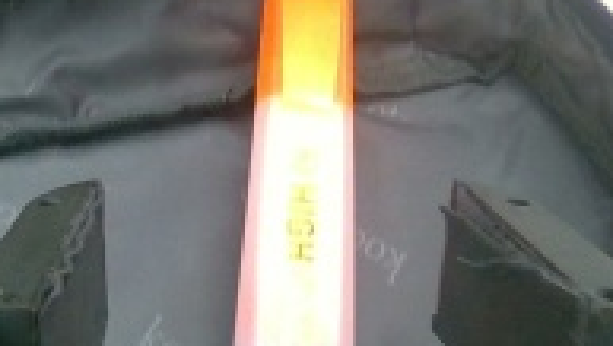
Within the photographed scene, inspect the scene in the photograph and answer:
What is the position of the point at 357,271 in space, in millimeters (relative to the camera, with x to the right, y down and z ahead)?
(12, 24, 171)

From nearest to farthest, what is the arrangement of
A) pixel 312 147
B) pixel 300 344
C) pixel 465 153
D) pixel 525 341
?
pixel 525 341
pixel 300 344
pixel 312 147
pixel 465 153

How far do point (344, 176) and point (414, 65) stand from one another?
0.189ft

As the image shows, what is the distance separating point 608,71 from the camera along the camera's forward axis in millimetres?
179

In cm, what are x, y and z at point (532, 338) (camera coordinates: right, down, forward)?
(2.5, 1.9, 8.1)

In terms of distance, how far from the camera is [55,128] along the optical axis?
17.6 centimetres

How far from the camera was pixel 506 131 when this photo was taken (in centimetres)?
19.6

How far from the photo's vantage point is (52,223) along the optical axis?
8.5 centimetres

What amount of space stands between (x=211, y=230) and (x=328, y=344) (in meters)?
0.05

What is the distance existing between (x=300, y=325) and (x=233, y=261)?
0.03m

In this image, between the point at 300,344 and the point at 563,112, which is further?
the point at 563,112

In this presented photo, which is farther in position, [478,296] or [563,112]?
[563,112]

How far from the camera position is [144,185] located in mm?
176

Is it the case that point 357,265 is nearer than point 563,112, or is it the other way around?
point 357,265

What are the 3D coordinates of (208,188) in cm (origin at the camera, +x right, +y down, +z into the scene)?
(-2.6, 0.4, 17.8)

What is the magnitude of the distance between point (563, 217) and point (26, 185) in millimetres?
136

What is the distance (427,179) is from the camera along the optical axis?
18.7 centimetres

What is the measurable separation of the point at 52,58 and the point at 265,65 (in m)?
0.06

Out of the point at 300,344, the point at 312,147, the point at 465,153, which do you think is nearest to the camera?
the point at 300,344

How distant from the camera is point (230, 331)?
0.16 m

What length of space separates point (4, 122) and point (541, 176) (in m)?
0.14

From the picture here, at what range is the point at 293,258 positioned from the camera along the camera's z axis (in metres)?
0.15

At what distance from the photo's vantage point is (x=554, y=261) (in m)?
0.08
